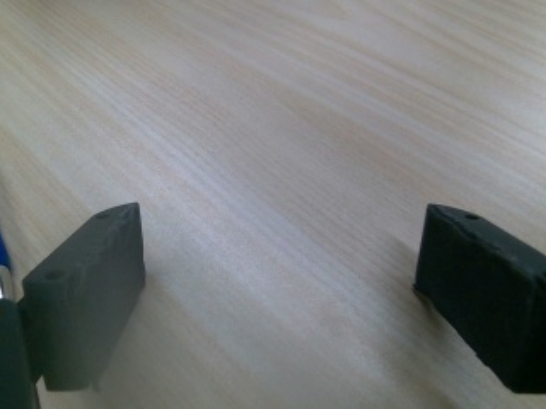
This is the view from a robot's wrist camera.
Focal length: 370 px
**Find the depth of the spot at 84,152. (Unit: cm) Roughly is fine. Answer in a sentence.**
The distance from the camera to the spot at 84,152 is 12 cm.

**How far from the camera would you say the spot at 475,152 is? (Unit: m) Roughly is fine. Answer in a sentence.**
The spot at 475,152 sits 0.13 m from the camera.

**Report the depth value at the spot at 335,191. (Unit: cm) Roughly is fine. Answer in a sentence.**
The spot at 335,191 has a depth from the camera of 12 cm.

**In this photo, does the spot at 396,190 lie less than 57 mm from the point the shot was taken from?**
Nope

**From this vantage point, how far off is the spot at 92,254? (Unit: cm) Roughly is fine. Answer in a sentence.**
Along the camera's viewing axis, the spot at 92,254 is 6 cm out.

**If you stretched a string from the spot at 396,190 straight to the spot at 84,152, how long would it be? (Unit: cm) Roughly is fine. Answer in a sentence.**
The distance of the spot at 396,190 from the spot at 84,152 is about 10 cm.

